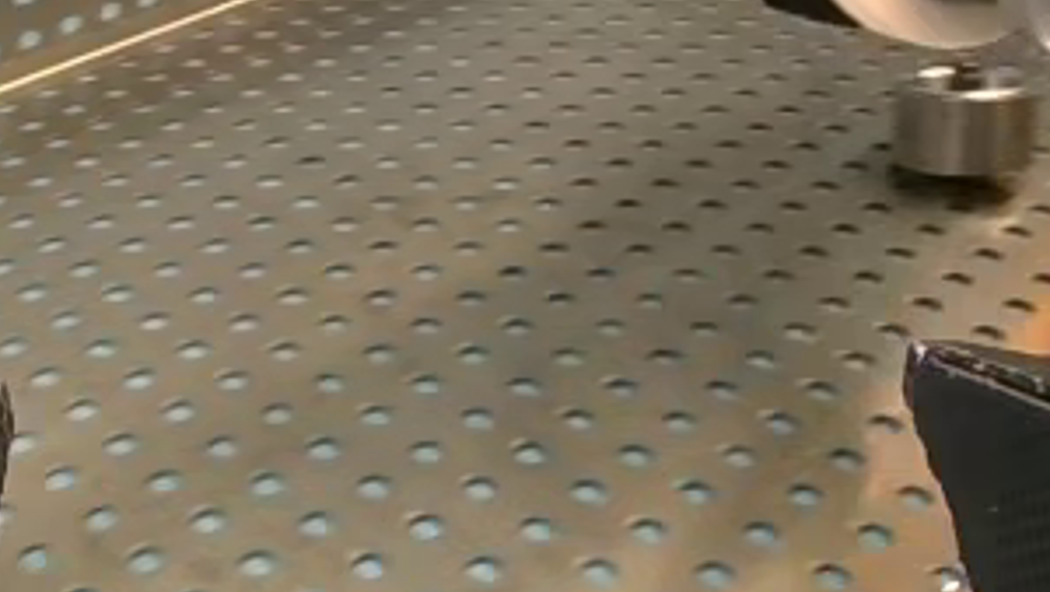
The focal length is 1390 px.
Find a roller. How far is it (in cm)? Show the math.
Location: (953, 124)
Opposite edges: (897, 122), (1037, 122)
Size in the image = 1037 - 897 = 140 px
True size ≈ 3.4 cm
Distance = focal length · true size / size in the image = 1390 · 3.4 / 140 = 33.8 cm
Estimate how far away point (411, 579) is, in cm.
25.5
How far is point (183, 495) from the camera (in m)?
0.27
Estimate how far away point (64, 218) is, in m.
0.36
